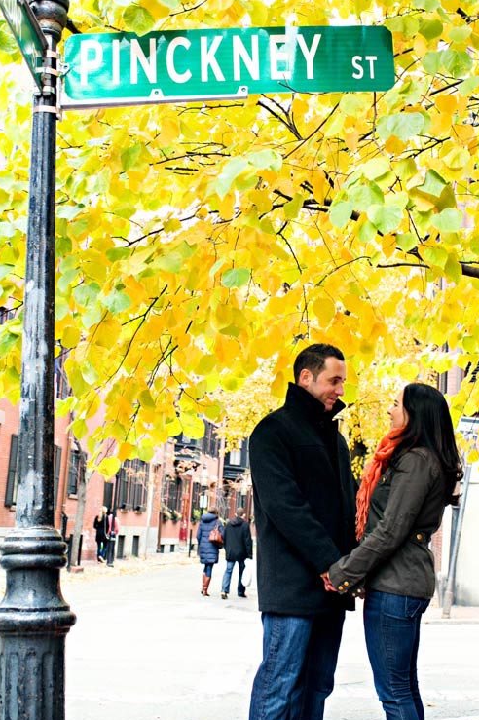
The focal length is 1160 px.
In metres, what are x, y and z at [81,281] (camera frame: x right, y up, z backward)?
(-0.74, 0.37, -5.48)

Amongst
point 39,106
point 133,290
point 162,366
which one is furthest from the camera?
point 162,366

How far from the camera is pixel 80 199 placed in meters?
5.49

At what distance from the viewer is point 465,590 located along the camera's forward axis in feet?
79.5

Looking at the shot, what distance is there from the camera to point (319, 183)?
520 centimetres

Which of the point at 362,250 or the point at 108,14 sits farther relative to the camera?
the point at 362,250

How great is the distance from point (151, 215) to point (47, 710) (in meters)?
3.43

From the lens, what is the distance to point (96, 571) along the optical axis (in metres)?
34.9

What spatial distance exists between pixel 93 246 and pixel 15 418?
33.6m

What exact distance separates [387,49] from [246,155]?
71 cm

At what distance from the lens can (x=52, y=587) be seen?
12.3 feet

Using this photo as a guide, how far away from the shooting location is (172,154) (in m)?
5.87

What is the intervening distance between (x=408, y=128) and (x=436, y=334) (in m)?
3.98

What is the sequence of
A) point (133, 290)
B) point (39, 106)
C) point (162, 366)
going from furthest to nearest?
point (162, 366) > point (133, 290) > point (39, 106)

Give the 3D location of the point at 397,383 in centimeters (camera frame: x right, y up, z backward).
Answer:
(352, -52, -2576)

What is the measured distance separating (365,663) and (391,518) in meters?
7.66

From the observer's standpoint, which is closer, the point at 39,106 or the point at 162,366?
the point at 39,106

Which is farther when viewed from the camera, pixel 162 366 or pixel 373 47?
pixel 162 366

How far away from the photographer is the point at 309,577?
17.2 ft

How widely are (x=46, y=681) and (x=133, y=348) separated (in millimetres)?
2363

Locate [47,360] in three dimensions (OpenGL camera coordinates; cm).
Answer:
(-64, 0, -390)

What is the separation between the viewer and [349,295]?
19.0ft

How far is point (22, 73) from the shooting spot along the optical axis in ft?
21.2
